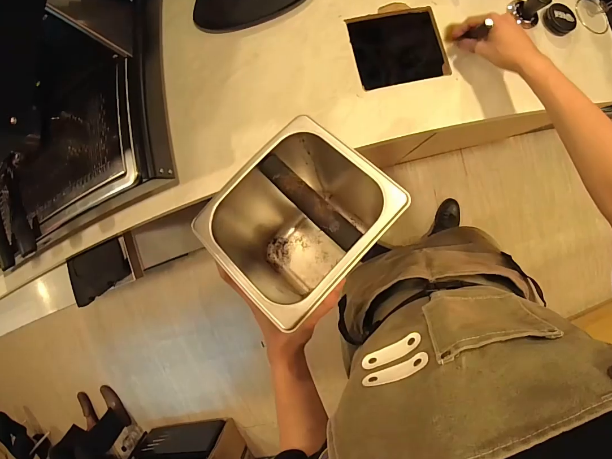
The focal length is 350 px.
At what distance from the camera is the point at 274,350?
0.40 m

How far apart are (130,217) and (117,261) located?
140 millimetres

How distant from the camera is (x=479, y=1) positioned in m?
0.48

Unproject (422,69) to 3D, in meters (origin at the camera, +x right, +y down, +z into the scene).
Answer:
(0.283, -0.432, 0.819)

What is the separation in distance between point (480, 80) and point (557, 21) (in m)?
0.21

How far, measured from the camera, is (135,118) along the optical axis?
0.44 m

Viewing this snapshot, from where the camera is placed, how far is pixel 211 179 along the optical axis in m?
0.56

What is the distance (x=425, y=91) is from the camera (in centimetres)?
50.4

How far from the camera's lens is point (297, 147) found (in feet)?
1.28

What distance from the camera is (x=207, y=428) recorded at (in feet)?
5.12

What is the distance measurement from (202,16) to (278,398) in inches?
24.62

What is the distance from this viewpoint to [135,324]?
65.62 inches

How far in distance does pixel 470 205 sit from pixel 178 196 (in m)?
1.20

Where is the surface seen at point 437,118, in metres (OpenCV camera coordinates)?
(0.200, -0.180, 0.502)

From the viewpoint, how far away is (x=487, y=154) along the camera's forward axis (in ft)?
4.27

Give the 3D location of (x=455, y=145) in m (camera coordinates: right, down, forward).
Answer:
(0.614, -0.366, 1.343)

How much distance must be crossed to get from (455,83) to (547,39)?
22.6 centimetres

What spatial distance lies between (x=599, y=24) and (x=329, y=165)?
0.65 m
